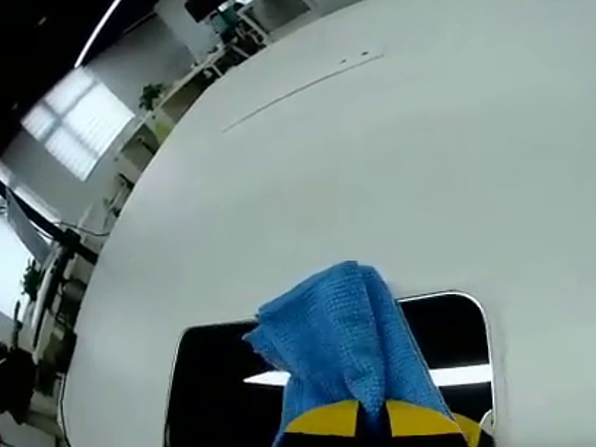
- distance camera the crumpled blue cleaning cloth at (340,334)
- The depth is 110 mm.
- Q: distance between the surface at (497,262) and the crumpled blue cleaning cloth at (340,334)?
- ~86 mm
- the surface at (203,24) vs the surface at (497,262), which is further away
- That's the surface at (203,24).
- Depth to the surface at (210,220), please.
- Roughly 326 mm from the viewpoint.
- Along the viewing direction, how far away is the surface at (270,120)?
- Approximately 404 mm.
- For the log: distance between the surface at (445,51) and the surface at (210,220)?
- ~324 mm
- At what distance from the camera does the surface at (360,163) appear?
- Roughly 232 mm from the viewpoint.
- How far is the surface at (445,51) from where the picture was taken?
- Somewhere near 283 mm.
